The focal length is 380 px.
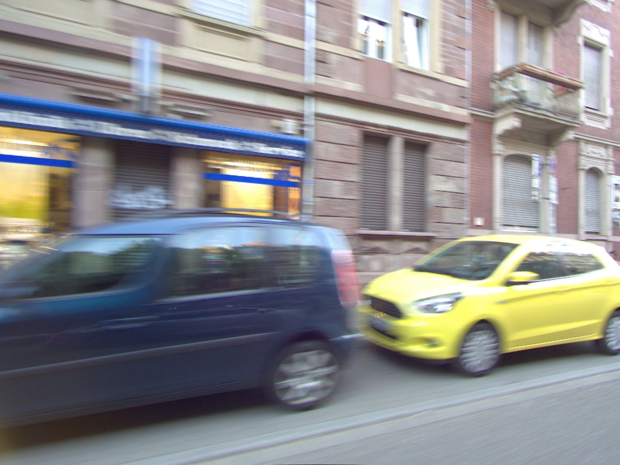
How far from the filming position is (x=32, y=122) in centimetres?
556

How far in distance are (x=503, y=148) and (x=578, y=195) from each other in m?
3.36

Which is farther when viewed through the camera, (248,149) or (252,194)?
(252,194)

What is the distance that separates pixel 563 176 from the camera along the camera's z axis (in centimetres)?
1082

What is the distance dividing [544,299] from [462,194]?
4.92m

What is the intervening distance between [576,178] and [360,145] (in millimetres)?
7376

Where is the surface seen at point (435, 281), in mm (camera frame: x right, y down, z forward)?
(1423, 535, 4263)

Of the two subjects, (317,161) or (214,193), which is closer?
(317,161)

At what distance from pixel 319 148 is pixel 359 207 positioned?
1.49m

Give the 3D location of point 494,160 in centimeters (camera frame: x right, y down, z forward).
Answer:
(472, -177, 961)

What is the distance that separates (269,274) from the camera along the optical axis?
316 cm

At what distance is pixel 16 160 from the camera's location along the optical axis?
5.79m

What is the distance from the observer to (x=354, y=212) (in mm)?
7729

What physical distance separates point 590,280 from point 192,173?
20.2 feet

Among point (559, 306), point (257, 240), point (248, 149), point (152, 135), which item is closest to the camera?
point (257, 240)

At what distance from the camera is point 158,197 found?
6.60m

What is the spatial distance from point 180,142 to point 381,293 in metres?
4.12

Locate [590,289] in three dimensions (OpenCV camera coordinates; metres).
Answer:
(3.66, 0.71, 4.86)

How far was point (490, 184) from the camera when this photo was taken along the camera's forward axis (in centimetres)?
959

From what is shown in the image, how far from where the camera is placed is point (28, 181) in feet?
20.6

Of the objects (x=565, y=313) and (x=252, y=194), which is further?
(x=252, y=194)

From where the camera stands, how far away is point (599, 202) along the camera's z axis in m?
11.7

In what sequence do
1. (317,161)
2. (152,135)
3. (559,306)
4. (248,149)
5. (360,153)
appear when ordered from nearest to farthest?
1. (559,306)
2. (152,135)
3. (248,149)
4. (317,161)
5. (360,153)
